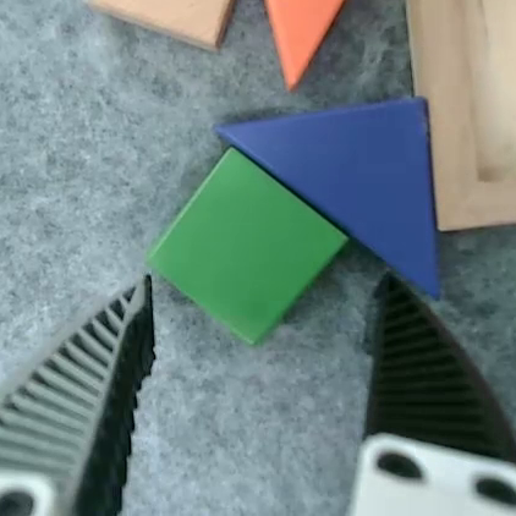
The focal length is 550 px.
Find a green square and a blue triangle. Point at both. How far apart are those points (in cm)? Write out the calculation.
Green square: at (247, 246), depth ≈ 13.3 cm
Blue triangle: at (355, 162), depth ≈ 12.9 cm
Gap across the image ≈ 3.2 cm
Depth gap = 13.3 − 12.9 = 0.4 cm
Total distance = √(gap across the image² + depth gap²) = √(3.2² + 0.4²) = 3.2 cm
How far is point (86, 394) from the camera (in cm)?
9.0
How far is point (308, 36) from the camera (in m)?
0.13
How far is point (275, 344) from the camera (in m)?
0.14
